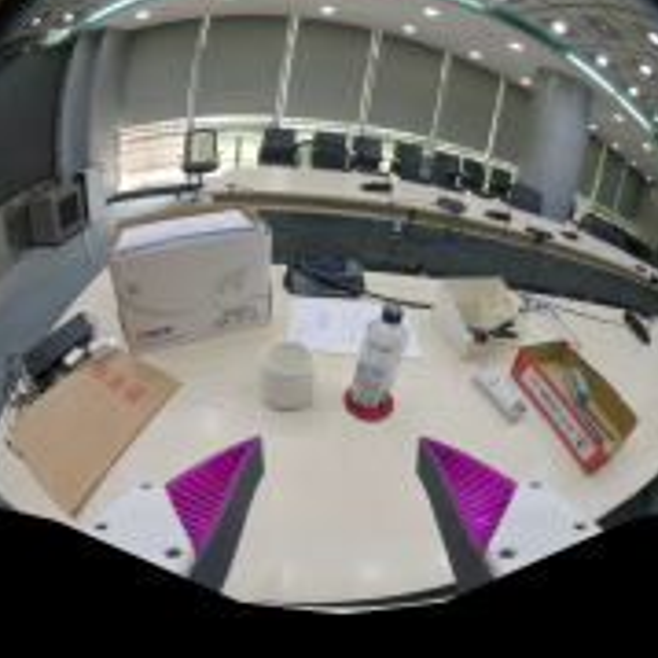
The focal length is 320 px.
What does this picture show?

It shows a wide-angle view from a gripper over a cluttered table in a meeting room.

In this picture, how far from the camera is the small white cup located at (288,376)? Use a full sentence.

The photo places the small white cup located at (288,376) at a depth of 0.481 m.

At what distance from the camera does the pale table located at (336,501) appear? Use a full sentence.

The estimated depth of the pale table located at (336,501) from the camera is 0.404 m.

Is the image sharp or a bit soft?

The image is a bit soft, with fine details and small text looking blurry.

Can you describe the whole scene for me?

A pale table in a meeting room holds a white cup, a water bottle on a red coaster, papers, boxes and a brown envelope. Two gripper fingers with purple inner parts reach in from the bottom. Behind the table are a long desk, a row of dark chairs and windows with grey blinds.

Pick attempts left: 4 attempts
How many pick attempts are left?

There are 4 attempts left.

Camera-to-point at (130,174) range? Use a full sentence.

The camera's distance to the point at (130,174) comes out to 3.936 m.

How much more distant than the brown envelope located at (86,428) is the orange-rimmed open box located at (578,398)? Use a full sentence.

Relative to the brown envelope located at (86,428), the orange-rimmed open box located at (578,398) is further back by 0.165 m.

